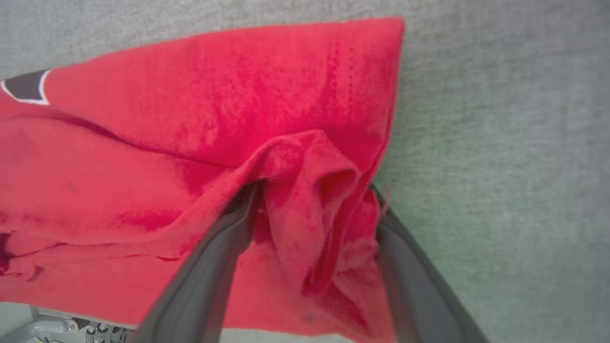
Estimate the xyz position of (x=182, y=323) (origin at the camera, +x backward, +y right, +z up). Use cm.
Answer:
(-5.4, -2.8, -3.6)

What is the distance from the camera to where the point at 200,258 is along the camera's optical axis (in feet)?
0.22

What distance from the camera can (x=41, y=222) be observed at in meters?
0.15

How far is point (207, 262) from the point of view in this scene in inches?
2.67

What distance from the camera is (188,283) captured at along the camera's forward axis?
0.06 meters

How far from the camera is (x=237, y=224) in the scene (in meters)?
0.08

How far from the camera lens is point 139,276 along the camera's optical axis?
139 mm

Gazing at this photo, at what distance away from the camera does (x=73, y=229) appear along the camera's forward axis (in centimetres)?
14.4

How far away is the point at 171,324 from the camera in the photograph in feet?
0.17

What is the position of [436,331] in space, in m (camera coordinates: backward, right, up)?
(-0.053, 0.031, -0.038)

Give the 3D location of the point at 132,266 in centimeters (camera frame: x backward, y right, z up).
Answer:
(-14.1, -10.6, -6.0)

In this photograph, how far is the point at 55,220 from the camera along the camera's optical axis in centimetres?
14.7
